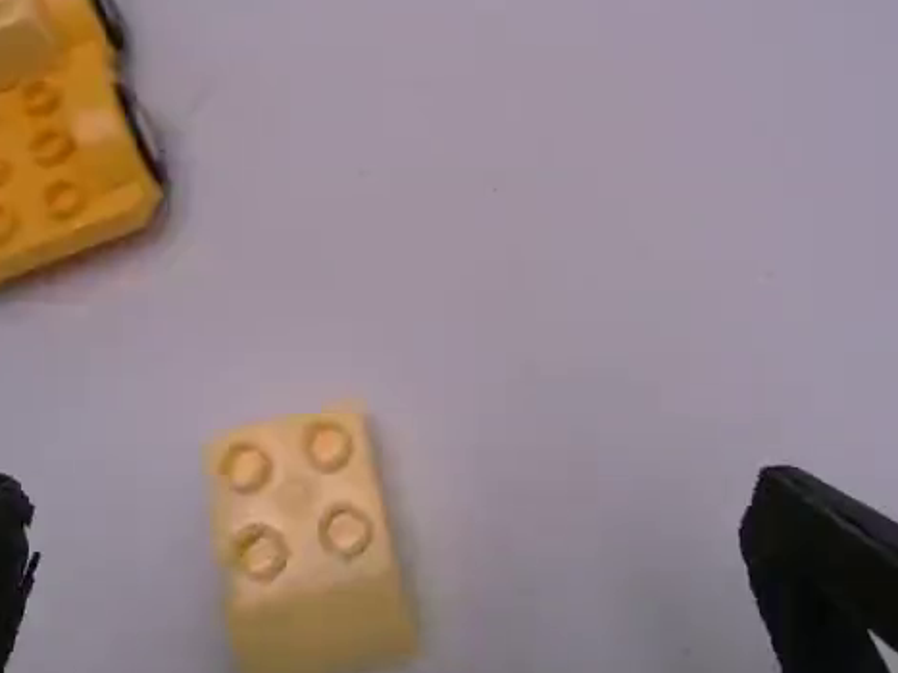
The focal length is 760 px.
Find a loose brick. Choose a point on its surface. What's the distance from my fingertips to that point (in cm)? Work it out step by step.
Where the fingertips would meet: pixel (390, 514), depth ≈ 9.5 cm
Loose brick: pixel (316, 552), depth ≈ 13.9 cm
Forward = object depth − fingertip depth = 13.9 − 9.5 = 4.4 cm
Right of the fingertips ≈ -1.3 cm
Down from the fingertips ≈ 2.3 cm
Total distance = √(forward² + right² + down²) = √(4.4² + (-1.3)² + 2.3²) = 5.1 cm
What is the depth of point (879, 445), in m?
0.16
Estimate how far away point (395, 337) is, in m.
0.18
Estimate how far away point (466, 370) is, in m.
0.17
